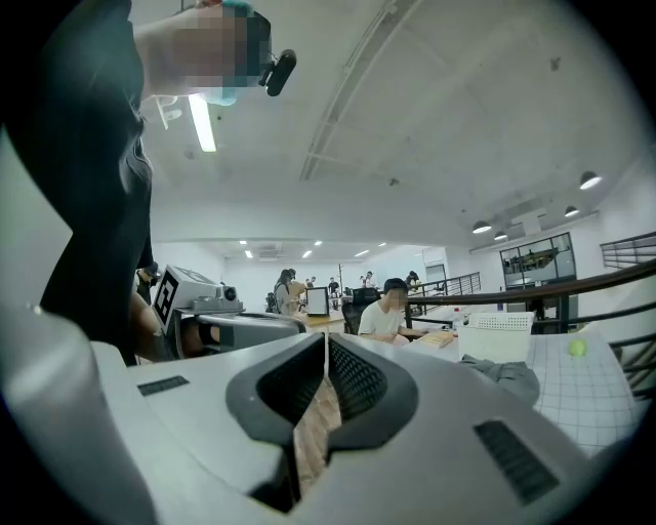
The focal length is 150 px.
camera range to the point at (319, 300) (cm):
236
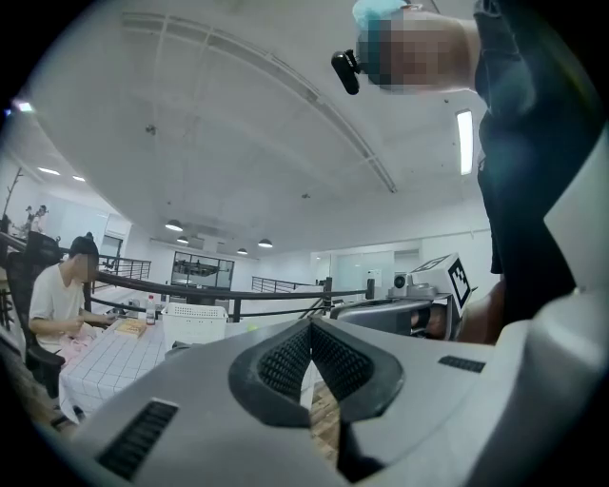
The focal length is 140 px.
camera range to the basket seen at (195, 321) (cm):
57
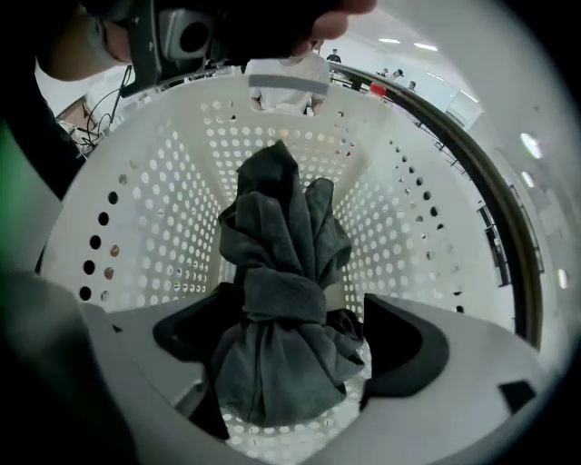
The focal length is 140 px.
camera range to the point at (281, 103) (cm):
56
